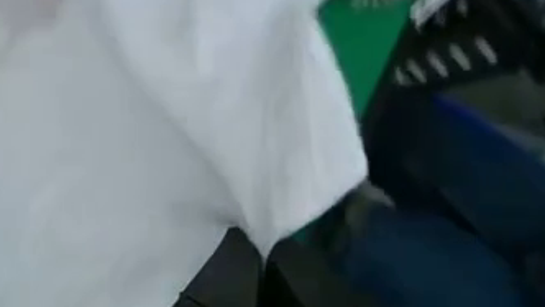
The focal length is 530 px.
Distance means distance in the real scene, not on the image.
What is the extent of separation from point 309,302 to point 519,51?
35.67 inches

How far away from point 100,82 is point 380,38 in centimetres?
39.8

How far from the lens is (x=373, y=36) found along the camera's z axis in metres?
0.707

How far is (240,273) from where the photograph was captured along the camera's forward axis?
8.2 cm

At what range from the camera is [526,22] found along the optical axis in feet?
2.835

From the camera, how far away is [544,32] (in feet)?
2.868

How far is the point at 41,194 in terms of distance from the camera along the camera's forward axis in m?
0.421

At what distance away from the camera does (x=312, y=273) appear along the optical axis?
0.084 m

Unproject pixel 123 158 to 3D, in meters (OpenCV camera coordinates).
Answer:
(-0.130, 0.004, 0.451)

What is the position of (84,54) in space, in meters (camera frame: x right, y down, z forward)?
(-0.165, -0.086, 0.447)

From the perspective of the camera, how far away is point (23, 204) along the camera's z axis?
0.411m

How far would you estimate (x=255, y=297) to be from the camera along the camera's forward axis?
7.5 cm

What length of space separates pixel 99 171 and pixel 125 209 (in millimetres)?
40

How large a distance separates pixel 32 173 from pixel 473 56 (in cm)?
72.1

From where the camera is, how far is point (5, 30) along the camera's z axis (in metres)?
0.424

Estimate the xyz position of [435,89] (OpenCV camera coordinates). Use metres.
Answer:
(0.276, -0.110, 0.973)
